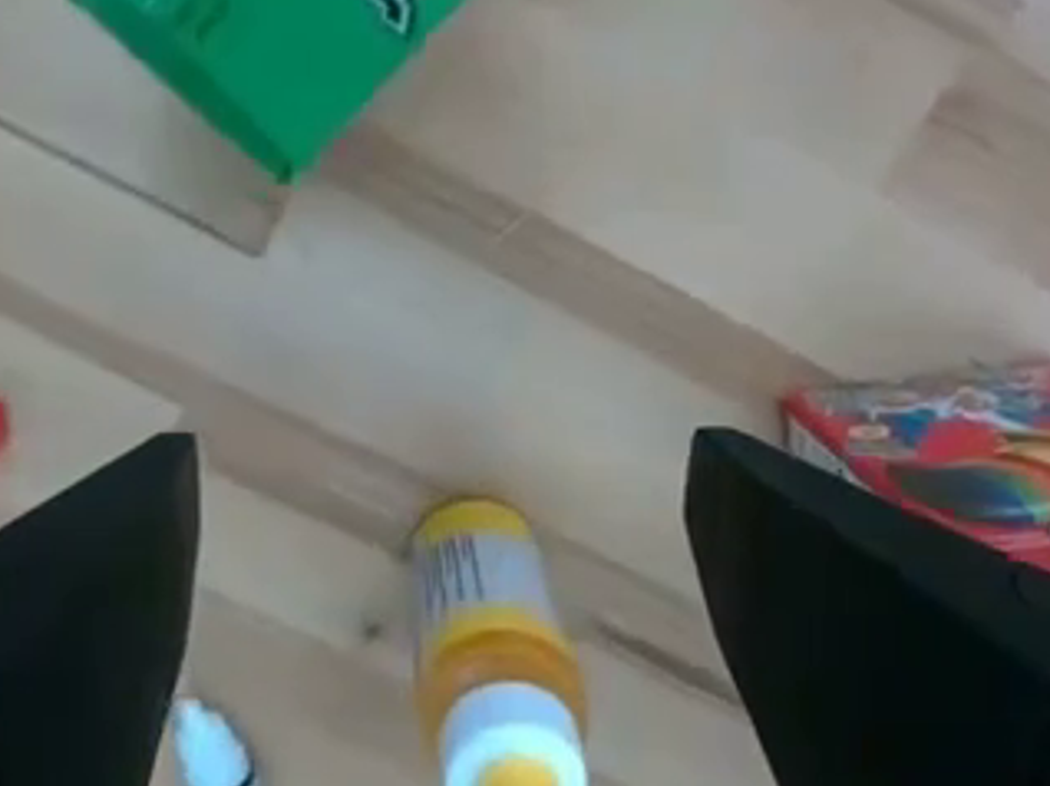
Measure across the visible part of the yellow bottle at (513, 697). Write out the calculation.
Real span ≈ 3.4 cm
Endpoints: (420, 721), (583, 680)
Span in the image = √((583 − 420)² + (721 − 680)²) = 168 px
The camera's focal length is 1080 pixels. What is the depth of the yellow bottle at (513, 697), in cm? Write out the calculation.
Distance = focal length × real span / span in the image = 1080 × 3.4 / 168 = 21.9 cm
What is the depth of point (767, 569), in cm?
9.0
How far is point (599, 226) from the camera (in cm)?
27.1
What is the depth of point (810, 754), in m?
0.085
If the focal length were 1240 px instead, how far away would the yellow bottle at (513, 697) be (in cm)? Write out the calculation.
Distance = focal length × real span / span in the image = 1240 × 3.4 / 168 = 25.1 cm
